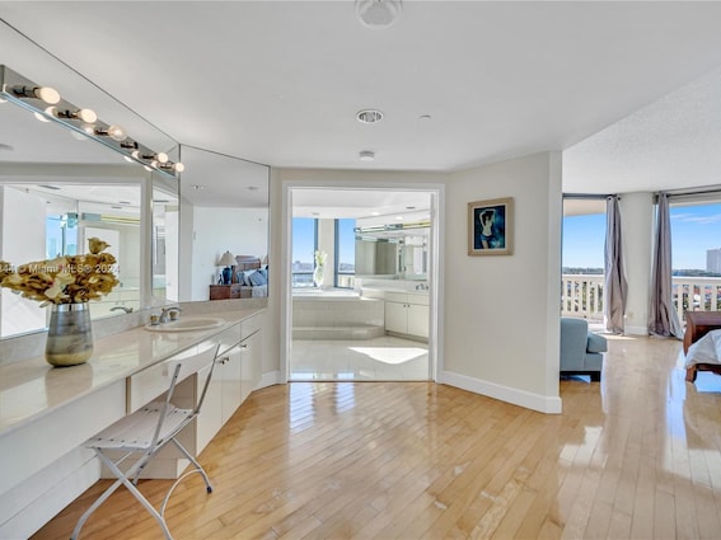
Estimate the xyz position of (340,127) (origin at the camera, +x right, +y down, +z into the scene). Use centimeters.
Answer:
(-14, -101, 236)

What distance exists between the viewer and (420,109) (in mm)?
2077

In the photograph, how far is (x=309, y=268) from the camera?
7.21 metres

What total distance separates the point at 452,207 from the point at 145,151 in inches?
107

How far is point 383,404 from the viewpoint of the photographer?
2.96 meters

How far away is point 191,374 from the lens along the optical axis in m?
1.85

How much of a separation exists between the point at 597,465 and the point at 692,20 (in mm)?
2353

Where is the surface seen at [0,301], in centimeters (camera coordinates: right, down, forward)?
(-151, 13, 141)

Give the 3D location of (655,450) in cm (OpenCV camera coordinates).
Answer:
(202, 123, 224)

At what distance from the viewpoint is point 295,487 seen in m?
1.85

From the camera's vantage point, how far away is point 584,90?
1836mm

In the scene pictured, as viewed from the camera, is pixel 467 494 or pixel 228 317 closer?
pixel 467 494

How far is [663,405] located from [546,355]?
4.11 ft

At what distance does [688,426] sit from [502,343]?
1.46 metres

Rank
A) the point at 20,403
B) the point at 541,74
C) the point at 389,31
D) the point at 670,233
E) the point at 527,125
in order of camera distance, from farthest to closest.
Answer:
the point at 670,233 → the point at 527,125 → the point at 541,74 → the point at 389,31 → the point at 20,403

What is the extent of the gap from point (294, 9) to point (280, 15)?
7 centimetres

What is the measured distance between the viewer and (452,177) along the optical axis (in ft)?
11.3

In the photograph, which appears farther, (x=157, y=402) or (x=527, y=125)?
(x=527, y=125)

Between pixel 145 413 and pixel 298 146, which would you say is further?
pixel 298 146

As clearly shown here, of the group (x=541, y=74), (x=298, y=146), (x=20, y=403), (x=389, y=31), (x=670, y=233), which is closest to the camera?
(x=20, y=403)

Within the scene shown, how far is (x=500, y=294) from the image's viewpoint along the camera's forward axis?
3.12 m

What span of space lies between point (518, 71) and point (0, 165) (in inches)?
94.6

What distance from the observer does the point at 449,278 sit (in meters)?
3.50
